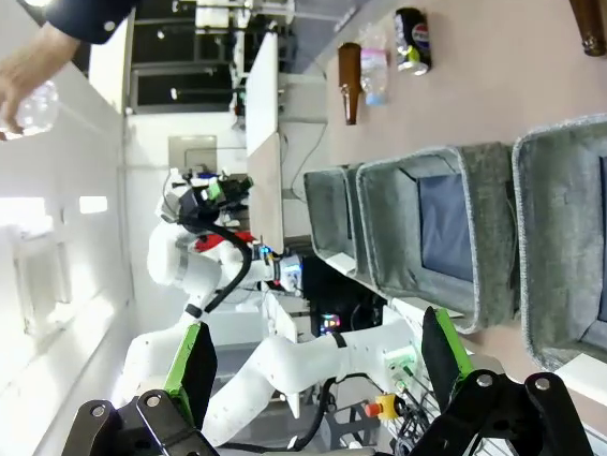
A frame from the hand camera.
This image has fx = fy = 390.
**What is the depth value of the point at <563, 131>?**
approximately 0.262 m

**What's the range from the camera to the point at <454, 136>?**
approximately 0.557 m

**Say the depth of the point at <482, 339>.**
approximately 0.510 m

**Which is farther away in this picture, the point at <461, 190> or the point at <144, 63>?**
the point at <144, 63>

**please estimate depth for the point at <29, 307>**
approximately 2.322 m

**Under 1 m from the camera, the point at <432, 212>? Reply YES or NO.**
YES

